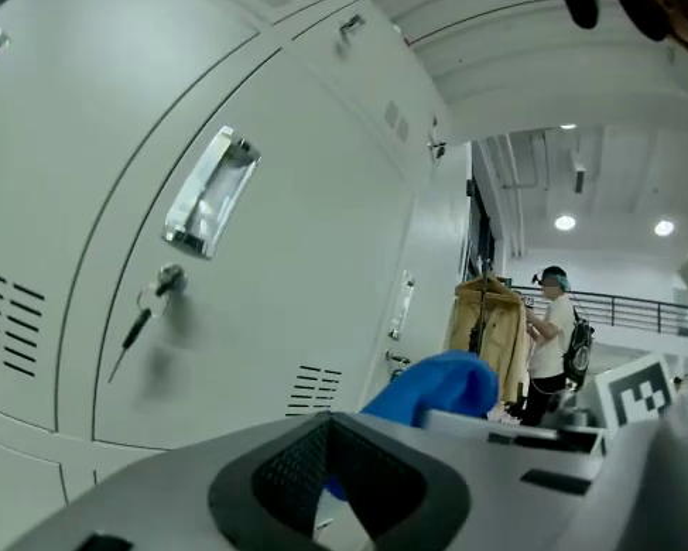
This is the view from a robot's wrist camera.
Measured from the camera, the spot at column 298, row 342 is 20.7 centimeters away.
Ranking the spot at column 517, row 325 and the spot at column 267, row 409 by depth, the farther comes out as the spot at column 517, row 325.
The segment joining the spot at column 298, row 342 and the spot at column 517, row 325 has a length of 146.9 centimeters.
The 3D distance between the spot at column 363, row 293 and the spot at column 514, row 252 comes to 706.0 centimeters.
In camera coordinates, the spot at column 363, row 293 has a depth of 27.5 centimeters.
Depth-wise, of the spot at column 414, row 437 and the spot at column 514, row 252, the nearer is the spot at column 414, row 437.
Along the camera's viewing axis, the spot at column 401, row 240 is 34.0 centimeters out.
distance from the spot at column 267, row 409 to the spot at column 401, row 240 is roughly 30.0 centimeters
